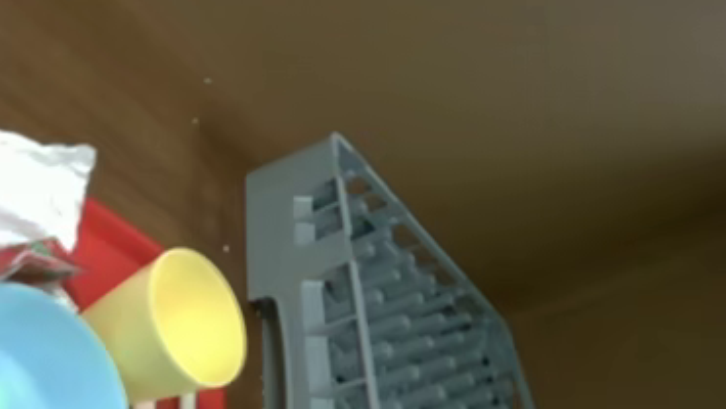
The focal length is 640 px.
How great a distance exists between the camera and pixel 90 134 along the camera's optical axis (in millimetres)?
446

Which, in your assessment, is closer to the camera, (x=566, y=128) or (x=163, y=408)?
(x=163, y=408)

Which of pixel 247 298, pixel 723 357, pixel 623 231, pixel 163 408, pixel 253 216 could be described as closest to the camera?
pixel 163 408

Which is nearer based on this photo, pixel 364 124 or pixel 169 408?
pixel 169 408

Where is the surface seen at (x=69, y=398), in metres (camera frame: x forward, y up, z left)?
(0.297, -0.097, 0.147)

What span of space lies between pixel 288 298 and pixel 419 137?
1.169ft

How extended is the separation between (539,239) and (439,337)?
1.249 feet

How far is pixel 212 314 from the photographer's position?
0.352 m

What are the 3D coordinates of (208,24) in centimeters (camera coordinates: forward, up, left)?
(63.5, 18.2, 15.7)

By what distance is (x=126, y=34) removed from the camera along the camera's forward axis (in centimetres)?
55.3

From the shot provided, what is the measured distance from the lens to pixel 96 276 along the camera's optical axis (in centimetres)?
38.4

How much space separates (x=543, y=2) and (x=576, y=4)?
0.120ft

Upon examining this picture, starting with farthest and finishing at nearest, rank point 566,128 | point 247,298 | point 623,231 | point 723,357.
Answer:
1. point 623,231
2. point 723,357
3. point 566,128
4. point 247,298

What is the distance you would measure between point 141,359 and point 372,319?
28.4 centimetres

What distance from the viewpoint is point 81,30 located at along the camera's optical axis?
49.3cm

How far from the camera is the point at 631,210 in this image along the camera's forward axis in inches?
39.20

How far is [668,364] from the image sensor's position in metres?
0.948

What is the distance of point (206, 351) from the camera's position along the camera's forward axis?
341 millimetres

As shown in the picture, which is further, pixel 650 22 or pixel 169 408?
pixel 650 22

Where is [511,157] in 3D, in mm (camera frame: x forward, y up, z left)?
(864, 59, -187)

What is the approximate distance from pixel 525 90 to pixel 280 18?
30.7cm

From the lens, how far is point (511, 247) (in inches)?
40.20

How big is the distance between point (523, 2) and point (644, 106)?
0.244 metres
